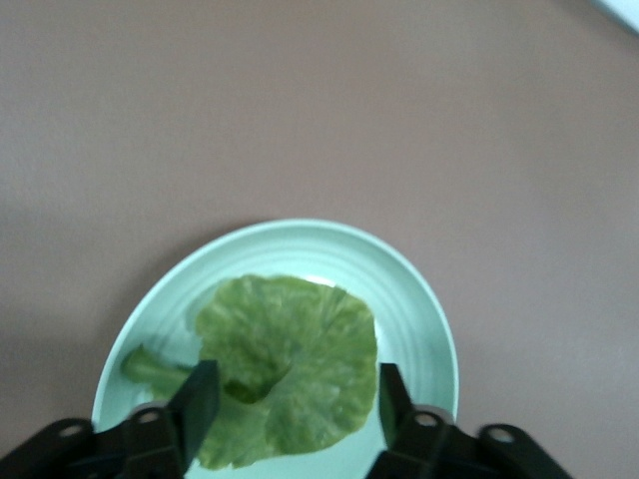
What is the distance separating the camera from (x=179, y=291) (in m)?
0.189

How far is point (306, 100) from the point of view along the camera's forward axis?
23.8 cm

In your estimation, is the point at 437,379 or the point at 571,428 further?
the point at 571,428

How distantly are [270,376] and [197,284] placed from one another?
58 millimetres

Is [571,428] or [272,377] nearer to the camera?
[272,377]

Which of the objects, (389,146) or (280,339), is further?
(389,146)

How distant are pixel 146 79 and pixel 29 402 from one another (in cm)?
17.0

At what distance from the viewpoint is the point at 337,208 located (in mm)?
243

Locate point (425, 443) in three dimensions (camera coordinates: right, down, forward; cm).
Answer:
(2.7, 5.3, 10.2)

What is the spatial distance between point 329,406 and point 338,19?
23.3 centimetres

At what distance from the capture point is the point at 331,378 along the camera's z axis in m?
0.192

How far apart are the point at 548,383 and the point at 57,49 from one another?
1.288ft

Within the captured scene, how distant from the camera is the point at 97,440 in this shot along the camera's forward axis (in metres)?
0.111

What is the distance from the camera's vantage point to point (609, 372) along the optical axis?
33.4 centimetres

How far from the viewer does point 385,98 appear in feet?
0.850

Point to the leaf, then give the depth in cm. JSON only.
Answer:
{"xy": [290, 354], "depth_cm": 18.9}

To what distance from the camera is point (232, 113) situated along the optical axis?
22.0cm

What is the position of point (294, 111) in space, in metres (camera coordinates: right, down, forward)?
(-0.017, -0.081, 0.235)
